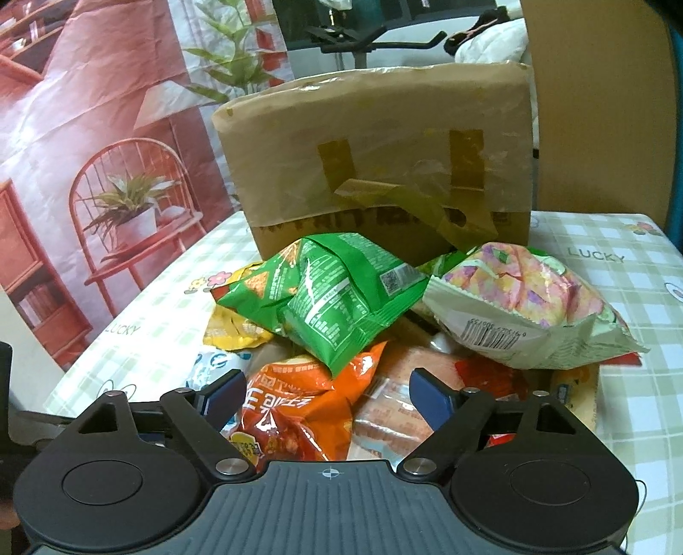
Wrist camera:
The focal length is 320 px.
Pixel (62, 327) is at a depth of 82.4 cm.
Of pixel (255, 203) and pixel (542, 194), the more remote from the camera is pixel (542, 194).
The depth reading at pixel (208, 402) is 9.5 cm.
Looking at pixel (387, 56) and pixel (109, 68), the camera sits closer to pixel (109, 68).
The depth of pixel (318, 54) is 133.4 cm.
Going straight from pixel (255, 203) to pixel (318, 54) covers 154.1 cm.
